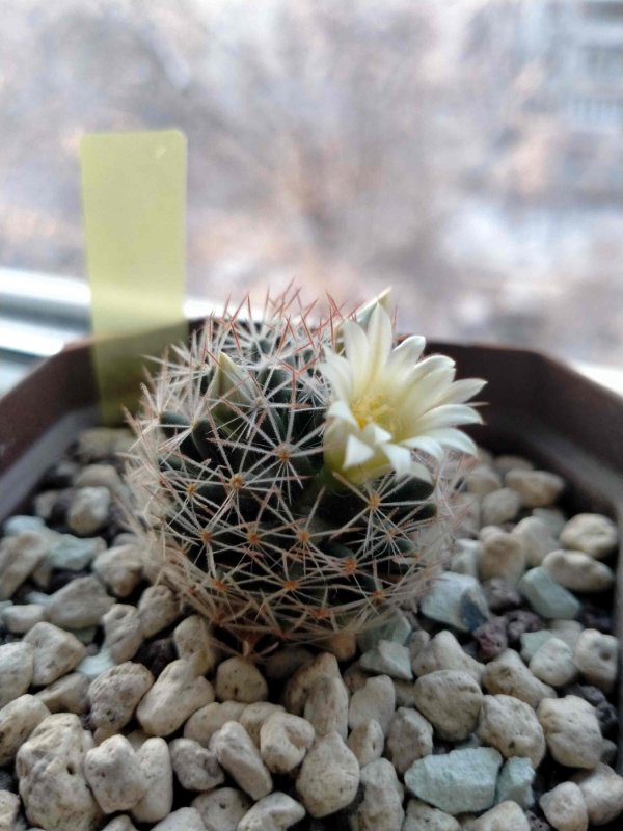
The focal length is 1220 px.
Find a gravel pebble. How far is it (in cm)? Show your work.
Position in the image: (456, 779)
Edges: (406, 784), (496, 775)
Apparent size = √((496 − 406)² + (784 − 775)²) = 90 px
Real size ≈ 1.0 cm
Depth = focal length × real size / apparent size = 1220 × 1.0 / 90 = 13.6 cm
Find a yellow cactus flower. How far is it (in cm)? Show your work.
Position in the image: (391, 404)
Edges: (348, 321), (429, 479)
Apparent size = √((429 − 348)² + (479 − 321)²) = 178 px
Real size ≈ 2.0 cm
Depth = focal length × real size / apparent size = 1220 × 2.0 / 178 = 13.7 cm
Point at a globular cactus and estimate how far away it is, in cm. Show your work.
Position in the image: (277, 488)
Edges: (178, 348), (371, 625)
Apparent size = √((371 − 178)² + (625 − 348)²) = 338 px
Real size ≈ 4.0 cm
Depth = focal length × real size / apparent size = 1220 × 4.0 / 338 = 14.4 cm
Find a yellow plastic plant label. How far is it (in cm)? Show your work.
Position in the image: (134, 255)
Edges: (117, 421), (138, 134)
Apparent size = √((138 − 117)² + (421 − 134)²) = 288 px
Real size ≈ 4.4 cm
Depth = focal length × real size / apparent size = 1220 × 4.4 / 288 = 18.6 cm
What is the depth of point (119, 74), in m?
0.206
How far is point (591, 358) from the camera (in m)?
0.229
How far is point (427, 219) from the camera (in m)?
0.219
